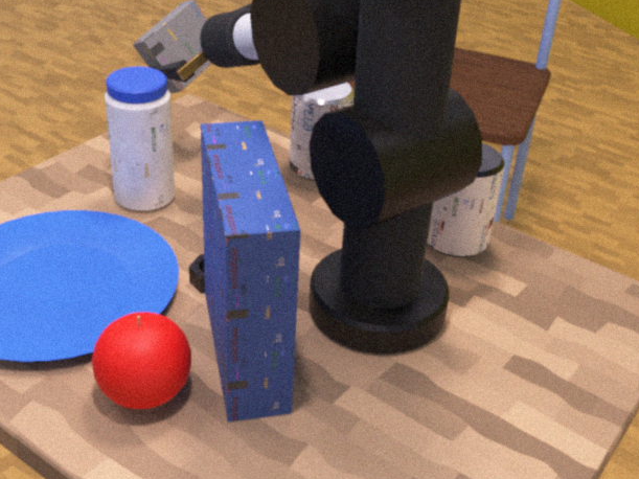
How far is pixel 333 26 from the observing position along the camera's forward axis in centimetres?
69.8

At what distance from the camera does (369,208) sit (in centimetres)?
71.6

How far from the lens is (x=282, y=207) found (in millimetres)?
651

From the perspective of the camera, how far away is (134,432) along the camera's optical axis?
2.355 feet

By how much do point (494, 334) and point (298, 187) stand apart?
318 millimetres

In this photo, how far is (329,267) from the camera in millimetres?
855

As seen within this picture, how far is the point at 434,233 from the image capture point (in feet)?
3.06

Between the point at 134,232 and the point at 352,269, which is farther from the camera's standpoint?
the point at 134,232

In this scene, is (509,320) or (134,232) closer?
(509,320)

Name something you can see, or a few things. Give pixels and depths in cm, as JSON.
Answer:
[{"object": "jar", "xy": [140, 138], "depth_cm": 91.6}, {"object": "plate", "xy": [49, 283], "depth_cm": 86.0}, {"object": "box", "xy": [249, 269], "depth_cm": 64.0}]

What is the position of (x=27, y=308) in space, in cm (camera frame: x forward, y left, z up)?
(83.0, 27.9, -6.5)

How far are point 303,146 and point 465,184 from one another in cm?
30.8

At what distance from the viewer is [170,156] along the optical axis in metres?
0.96

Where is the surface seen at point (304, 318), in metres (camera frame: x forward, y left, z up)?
(0.844, 0.014, -0.077)

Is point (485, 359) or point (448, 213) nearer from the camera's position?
point (485, 359)

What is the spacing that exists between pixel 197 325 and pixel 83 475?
0.19m

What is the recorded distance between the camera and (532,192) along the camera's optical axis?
2530mm

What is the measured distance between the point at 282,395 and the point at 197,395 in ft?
0.26
